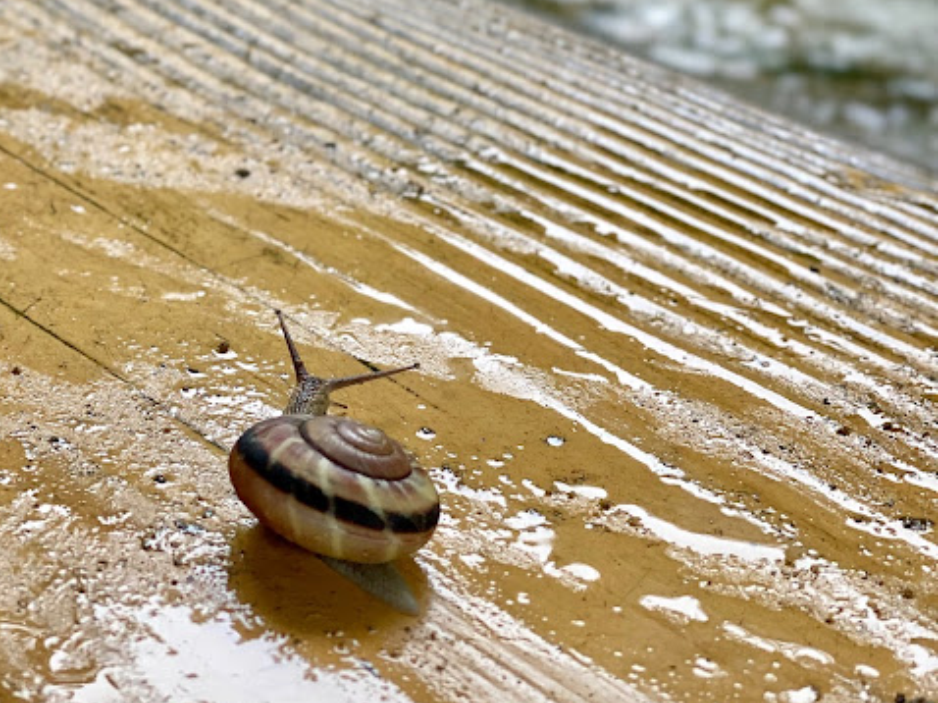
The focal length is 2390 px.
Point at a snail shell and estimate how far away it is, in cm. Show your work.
Pixel: (334, 478)
Endpoints: (258, 423), (424, 542)
Apparent size = √((424 - 258)² + (542 - 423)²) = 204 px
Actual size ≈ 2.4 cm
Depth = focal length × actual size / apparent size = 2390 × 2.4 / 204 = 28.1 cm
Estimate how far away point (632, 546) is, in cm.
28.5
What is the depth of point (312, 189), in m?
0.32
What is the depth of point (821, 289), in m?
0.31
